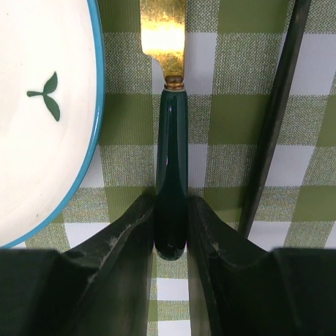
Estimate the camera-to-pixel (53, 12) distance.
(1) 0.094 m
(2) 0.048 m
1
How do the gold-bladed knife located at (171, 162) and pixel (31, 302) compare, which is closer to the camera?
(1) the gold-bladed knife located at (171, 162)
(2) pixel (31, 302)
2
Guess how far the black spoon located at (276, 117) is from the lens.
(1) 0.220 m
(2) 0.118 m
2
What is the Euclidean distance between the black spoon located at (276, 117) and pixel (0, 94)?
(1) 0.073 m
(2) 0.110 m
2
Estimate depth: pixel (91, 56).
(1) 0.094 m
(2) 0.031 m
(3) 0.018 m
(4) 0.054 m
1
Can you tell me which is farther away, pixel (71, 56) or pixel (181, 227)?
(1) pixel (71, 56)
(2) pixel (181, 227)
2
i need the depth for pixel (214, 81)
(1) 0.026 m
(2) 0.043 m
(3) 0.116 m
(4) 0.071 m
3
